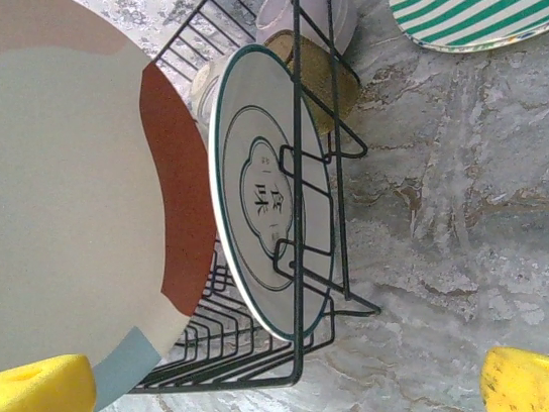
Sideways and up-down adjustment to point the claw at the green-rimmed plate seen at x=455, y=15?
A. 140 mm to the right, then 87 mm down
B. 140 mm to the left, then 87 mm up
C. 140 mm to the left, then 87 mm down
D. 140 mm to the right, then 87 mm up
D.
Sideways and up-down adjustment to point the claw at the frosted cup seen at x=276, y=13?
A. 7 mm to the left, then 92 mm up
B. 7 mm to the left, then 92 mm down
A.
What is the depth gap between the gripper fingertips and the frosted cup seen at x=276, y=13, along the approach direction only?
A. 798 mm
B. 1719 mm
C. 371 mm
C.
